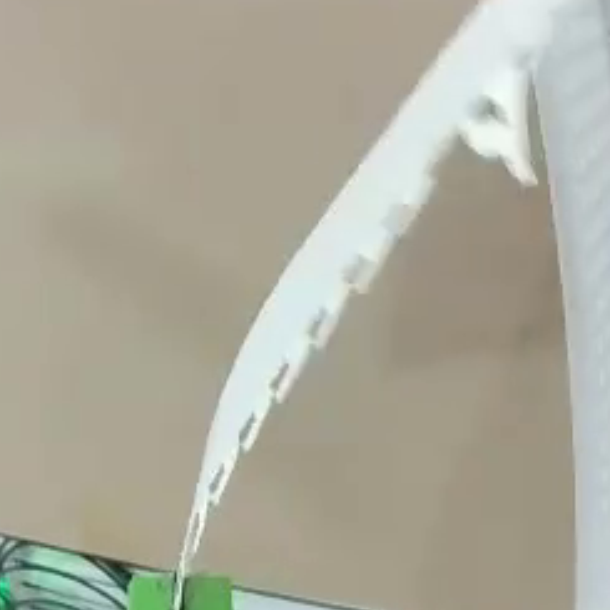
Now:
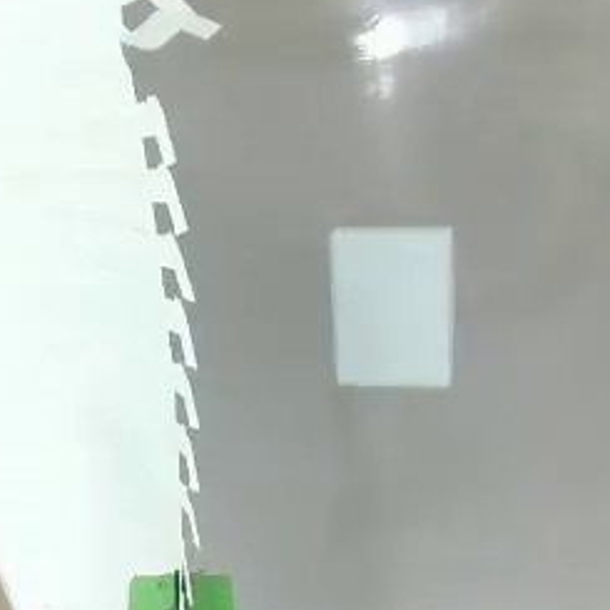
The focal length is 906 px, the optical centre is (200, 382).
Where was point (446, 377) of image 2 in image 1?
out of view
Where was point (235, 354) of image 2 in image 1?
out of view
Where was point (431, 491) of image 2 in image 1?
out of view
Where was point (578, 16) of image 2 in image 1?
out of view
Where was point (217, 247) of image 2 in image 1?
out of view
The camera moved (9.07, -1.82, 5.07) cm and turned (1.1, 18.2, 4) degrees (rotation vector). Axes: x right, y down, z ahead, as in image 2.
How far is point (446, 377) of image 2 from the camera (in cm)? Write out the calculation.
Match in image 1: out of view, so can't triangulate
Depth by eye ≈ 26.9 cm
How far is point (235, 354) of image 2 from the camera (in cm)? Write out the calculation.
Match in image 1: out of view, so can't triangulate
Depth by eye ≈ 28.3 cm
